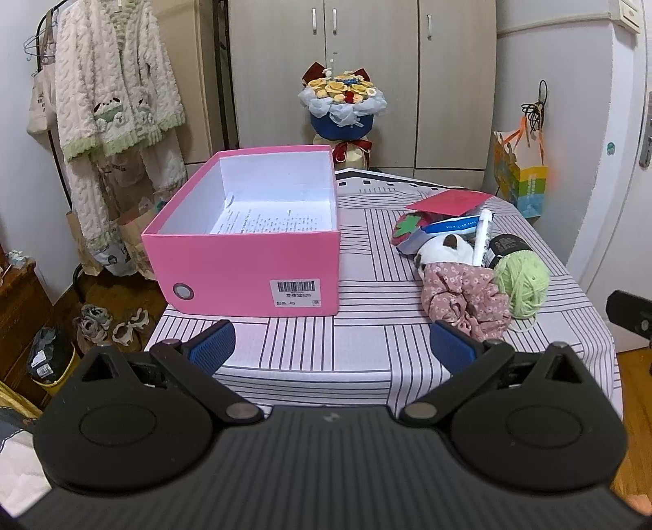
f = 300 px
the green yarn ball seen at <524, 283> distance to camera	29.1 cm
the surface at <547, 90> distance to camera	69.7 cm
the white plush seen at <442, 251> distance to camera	33.5 cm
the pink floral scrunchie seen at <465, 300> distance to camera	30.5 cm
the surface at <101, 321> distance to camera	109.3 cm
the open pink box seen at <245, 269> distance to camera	29.4 cm
